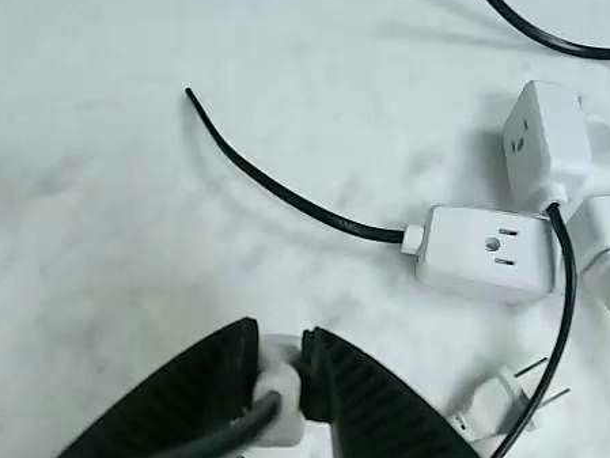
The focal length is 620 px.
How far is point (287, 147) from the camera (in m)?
0.28
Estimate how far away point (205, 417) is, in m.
0.10
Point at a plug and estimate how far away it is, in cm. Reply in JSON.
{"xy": [477, 252], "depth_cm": 22.5}
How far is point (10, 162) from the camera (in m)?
0.29
